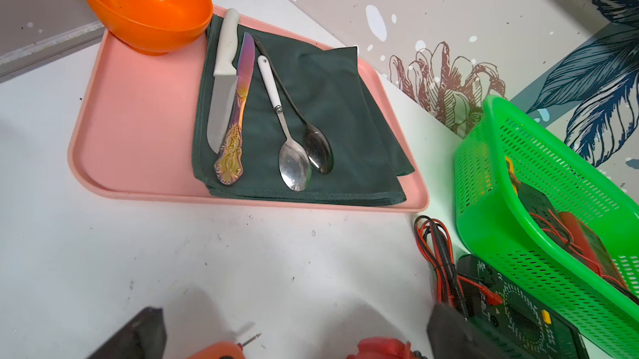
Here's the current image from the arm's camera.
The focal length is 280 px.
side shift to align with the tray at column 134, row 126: left by 14.2 centimeters
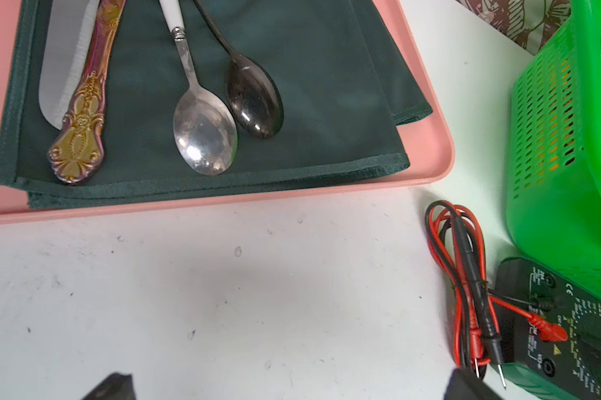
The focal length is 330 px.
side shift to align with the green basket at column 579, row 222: right by 18.0 centimeters
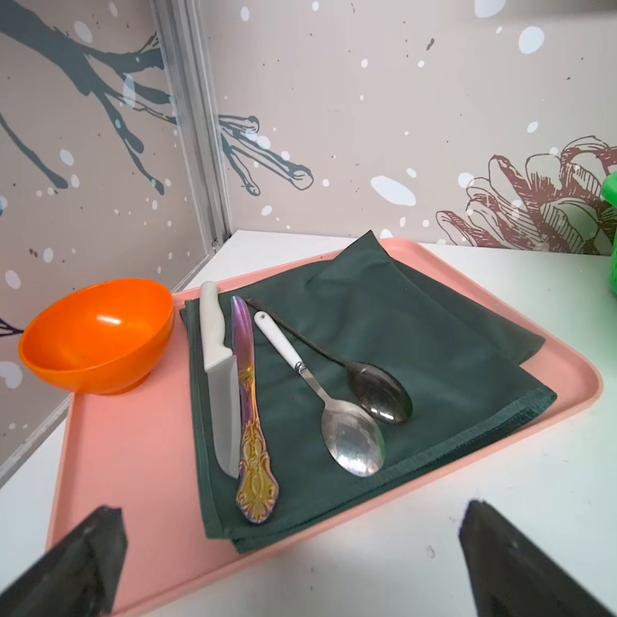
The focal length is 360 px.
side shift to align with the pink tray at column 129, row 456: left by 11.3 centimeters
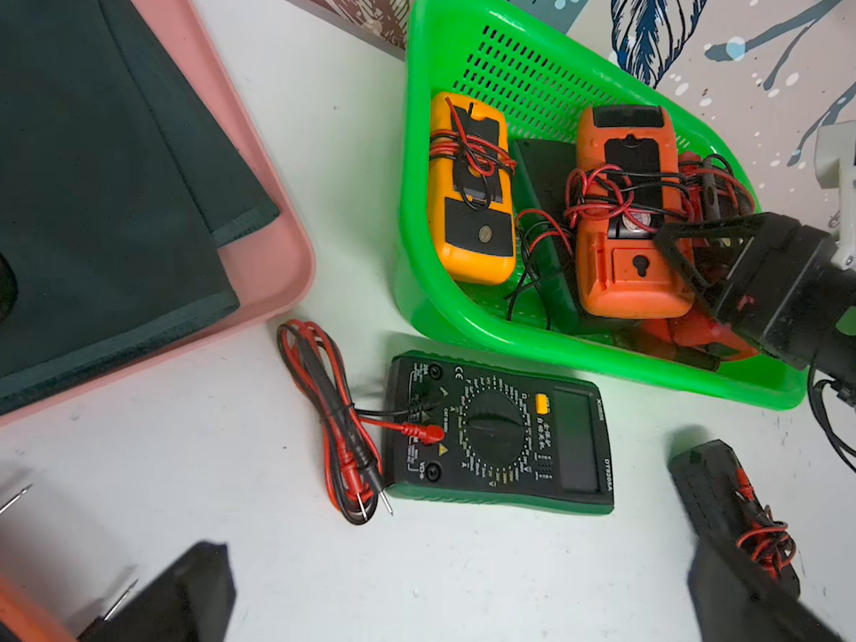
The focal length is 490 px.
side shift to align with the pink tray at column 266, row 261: left by 11.9 centimeters
